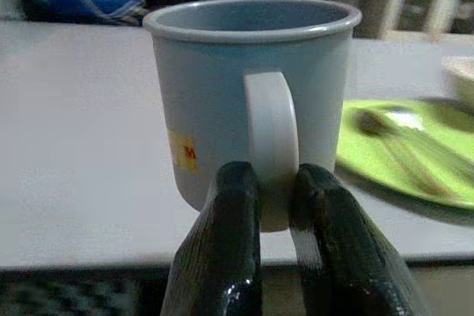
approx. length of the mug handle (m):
0.045
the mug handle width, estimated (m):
0.013
